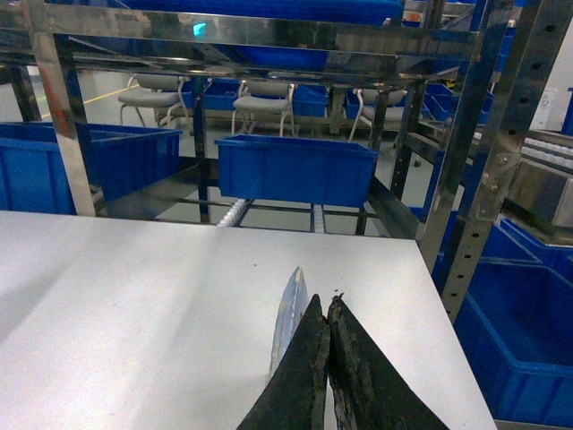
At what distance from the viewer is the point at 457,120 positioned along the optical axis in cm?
55.5

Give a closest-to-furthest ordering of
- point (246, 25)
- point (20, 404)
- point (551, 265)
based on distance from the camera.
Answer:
1. point (20, 404)
2. point (246, 25)
3. point (551, 265)

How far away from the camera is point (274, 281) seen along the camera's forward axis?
537mm

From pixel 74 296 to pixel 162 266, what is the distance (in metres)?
0.122

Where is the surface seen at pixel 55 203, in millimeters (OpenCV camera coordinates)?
(-499, -39, 744)

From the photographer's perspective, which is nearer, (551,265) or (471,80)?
(471,80)

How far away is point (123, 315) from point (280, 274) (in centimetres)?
22.4

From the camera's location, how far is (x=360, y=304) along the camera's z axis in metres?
0.506

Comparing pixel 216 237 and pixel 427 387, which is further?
pixel 216 237

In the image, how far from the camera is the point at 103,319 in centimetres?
45.6

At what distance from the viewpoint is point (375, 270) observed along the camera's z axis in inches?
22.72

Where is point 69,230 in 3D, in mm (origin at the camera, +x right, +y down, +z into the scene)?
(-399, 15, 631)

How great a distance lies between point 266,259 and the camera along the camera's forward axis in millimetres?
586

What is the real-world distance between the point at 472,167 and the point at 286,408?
677 mm

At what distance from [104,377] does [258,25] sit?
48.1 cm

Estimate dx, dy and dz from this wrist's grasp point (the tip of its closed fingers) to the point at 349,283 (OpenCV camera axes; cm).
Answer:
(7.4, 7.0, 44.4)

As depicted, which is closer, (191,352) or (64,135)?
(191,352)

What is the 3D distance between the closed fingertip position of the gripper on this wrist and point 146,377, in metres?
0.361

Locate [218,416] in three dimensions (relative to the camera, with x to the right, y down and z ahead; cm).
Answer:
(-7.6, 19.1, 35.1)

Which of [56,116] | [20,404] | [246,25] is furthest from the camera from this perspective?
[56,116]

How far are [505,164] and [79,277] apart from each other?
27.61 inches

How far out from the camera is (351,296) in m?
0.519

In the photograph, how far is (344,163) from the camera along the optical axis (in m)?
1.032

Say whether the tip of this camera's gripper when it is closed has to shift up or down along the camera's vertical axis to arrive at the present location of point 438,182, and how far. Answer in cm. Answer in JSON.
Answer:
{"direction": "up", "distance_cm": 9.0}

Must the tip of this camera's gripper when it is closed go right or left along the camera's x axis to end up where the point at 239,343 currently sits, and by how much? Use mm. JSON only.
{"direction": "left", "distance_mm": 76}

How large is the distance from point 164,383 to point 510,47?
641 millimetres

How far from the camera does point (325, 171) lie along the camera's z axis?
1044mm
